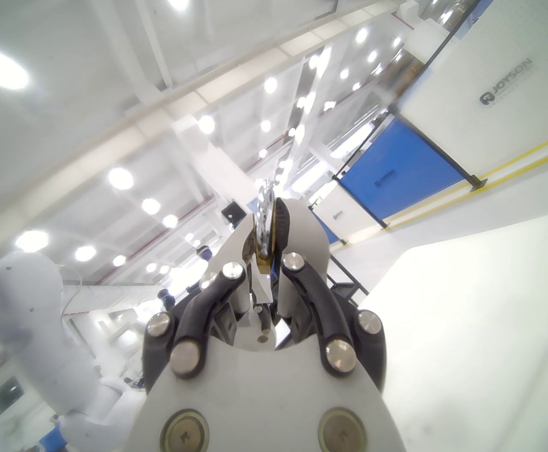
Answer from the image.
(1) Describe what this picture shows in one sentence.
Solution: A robot gripper holds a shiny metallic object between its fingers in a large indoor hall with partition panels on the right.
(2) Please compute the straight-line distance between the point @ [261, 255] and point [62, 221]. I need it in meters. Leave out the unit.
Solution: 3.68
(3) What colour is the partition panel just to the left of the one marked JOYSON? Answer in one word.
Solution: Blue
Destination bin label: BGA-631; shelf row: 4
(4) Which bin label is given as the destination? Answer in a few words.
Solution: BGA-631
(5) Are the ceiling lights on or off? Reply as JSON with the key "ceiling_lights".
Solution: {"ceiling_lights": "on"}
